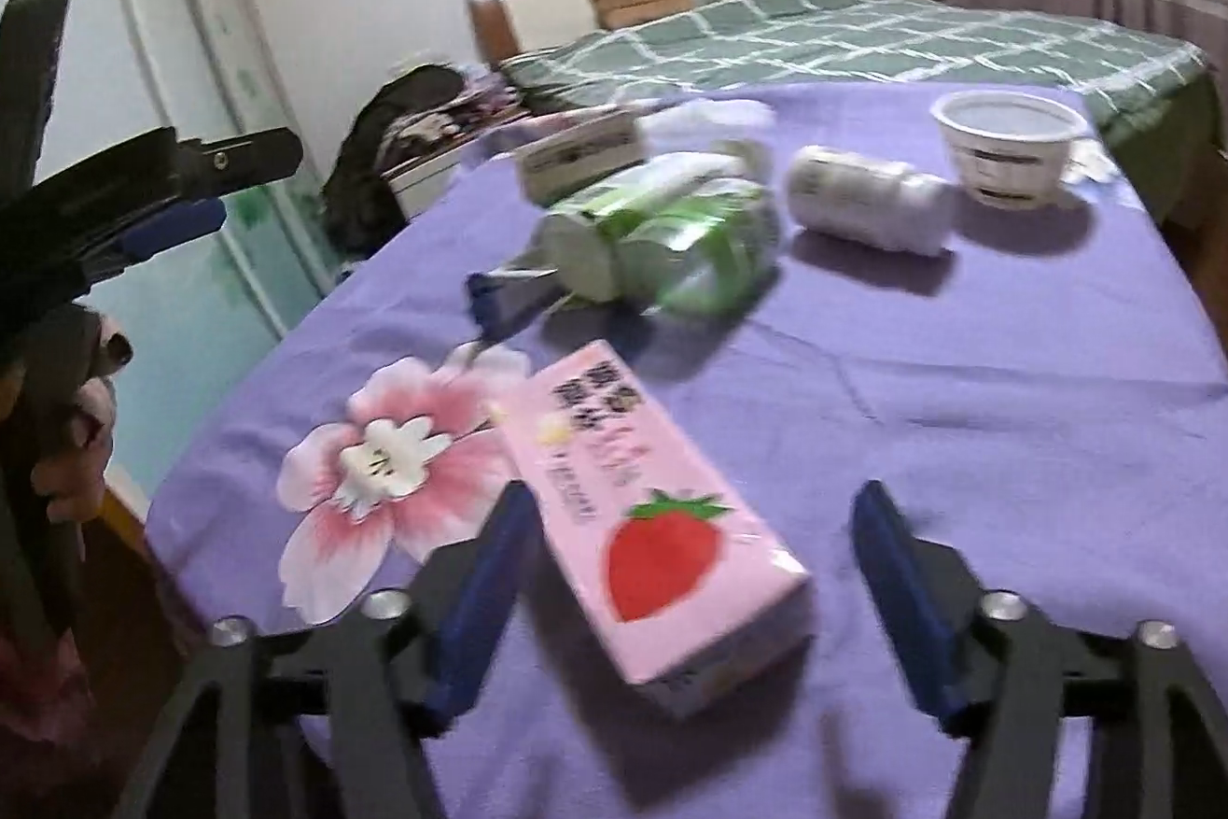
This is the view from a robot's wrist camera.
(1) Of the pink strawberry milk carton and the white cup, which has the smaller depth? Answer in JSON.
Solution: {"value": "pink strawberry milk carton"}
(2) Distance, the small box near column 583, row 154 to the purple flowered cloth near column 1026, row 430, in m? Answer in JSON.
Solution: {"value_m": 0.257}
(3) which of the small box and the purple flowered cloth does the camera see from farther away
Answer in JSON.
Solution: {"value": "small box"}
